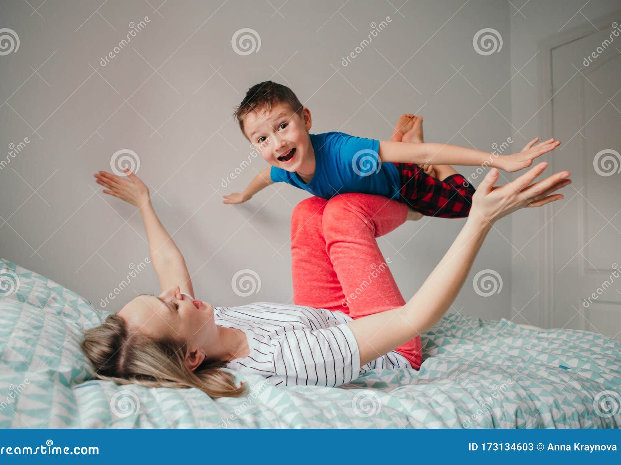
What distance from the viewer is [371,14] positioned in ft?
7.58

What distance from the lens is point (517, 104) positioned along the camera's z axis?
9.10ft

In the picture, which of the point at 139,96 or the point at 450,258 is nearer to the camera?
the point at 450,258

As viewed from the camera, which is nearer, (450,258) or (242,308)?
(450,258)

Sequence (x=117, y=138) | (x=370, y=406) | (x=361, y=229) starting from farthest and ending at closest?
1. (x=117, y=138)
2. (x=361, y=229)
3. (x=370, y=406)

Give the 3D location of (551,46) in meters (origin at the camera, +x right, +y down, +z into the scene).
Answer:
(1.36, -1.05, 2.62)

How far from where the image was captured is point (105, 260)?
67.2 inches

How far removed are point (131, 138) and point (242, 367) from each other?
1112 millimetres

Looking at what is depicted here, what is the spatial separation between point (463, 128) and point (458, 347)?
1.55 meters

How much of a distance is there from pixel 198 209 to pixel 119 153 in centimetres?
36

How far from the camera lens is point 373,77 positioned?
232 centimetres

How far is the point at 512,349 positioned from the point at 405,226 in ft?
3.56

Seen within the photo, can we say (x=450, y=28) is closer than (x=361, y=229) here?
No

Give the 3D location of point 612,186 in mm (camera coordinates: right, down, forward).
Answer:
(1581, -240, 2431)

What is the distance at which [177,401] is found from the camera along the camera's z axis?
79 cm

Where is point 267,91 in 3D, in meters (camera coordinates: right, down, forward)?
(-0.13, -0.42, 1.38)

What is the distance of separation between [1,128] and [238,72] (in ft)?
2.96

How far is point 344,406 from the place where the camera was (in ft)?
2.68

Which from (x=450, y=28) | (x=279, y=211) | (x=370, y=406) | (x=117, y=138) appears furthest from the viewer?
(x=450, y=28)

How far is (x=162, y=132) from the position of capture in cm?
180

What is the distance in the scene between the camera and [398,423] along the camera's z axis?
2.59 ft

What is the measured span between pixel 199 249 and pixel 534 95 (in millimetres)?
2121

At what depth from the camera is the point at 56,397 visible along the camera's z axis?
2.44ft
